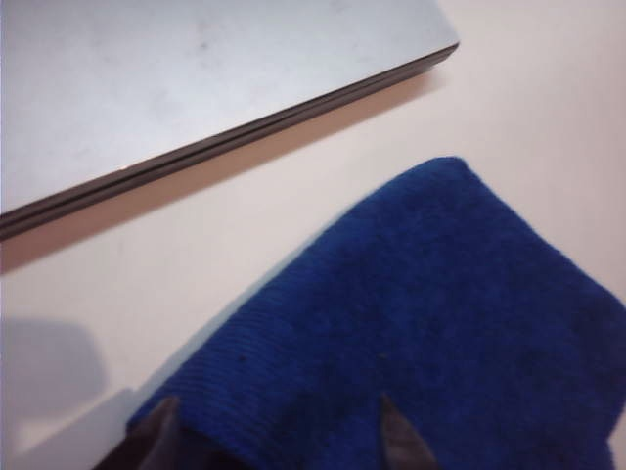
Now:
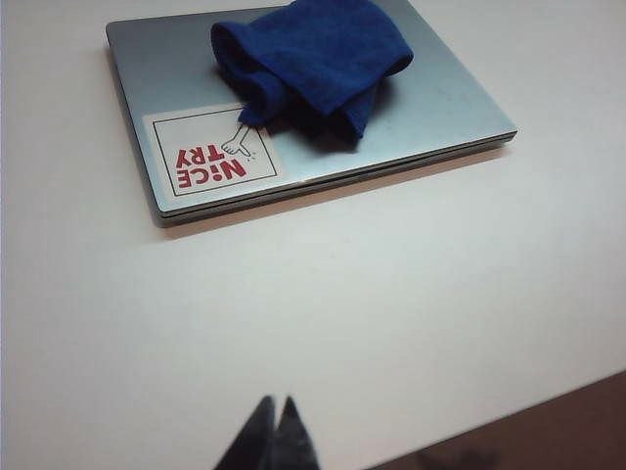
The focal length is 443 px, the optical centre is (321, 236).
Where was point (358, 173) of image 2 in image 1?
[131, 177]
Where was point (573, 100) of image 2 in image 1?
out of view
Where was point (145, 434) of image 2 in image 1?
out of view
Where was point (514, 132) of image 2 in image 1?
[454, 46]
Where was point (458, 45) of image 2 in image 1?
out of view
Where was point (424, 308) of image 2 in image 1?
out of view
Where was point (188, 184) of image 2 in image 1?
out of view
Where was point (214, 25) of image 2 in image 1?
out of view
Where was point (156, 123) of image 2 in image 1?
out of view
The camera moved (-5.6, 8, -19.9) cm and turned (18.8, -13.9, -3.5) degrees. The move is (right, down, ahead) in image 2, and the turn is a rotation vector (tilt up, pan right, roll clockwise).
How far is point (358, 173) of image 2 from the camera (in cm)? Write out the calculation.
Same point in image 1: (131, 177)
Lens distortion: small
With the camera's turn undone = (131, 177) rotated by (-18.8, 13.9, 3.5) degrees = (248, 316)
Disparity in y = 316 - 173 = 143 px
Pixels from centre = 316 - 236 = 80 px
Depth = (focal length · move down - pixels from centre · move ahead) / disparity = (443 · 8 - 80 · (-19.9)) / 143 = (3544 - (-1592)) / 143 = 5136 / 143 = 35.9 cm
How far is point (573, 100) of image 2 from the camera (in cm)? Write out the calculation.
Same point in image 1: out of view, so can't triangulate
Depth by eye ≈ 48.3 cm
